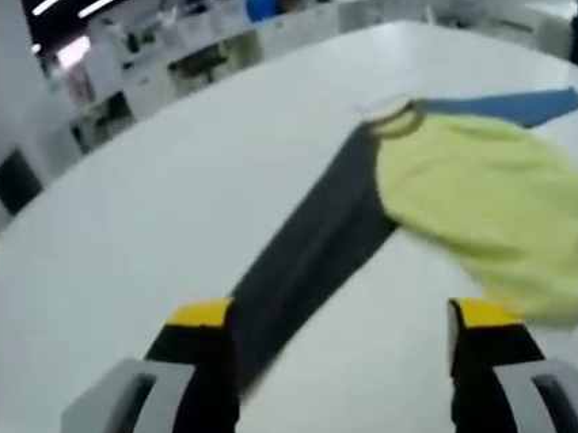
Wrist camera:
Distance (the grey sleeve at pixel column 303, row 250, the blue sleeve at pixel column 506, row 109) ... 47.1 cm
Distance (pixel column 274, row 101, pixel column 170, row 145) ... 28.0 cm
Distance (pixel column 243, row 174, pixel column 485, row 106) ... 47.8 cm
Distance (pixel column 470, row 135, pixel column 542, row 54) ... 65.7 cm
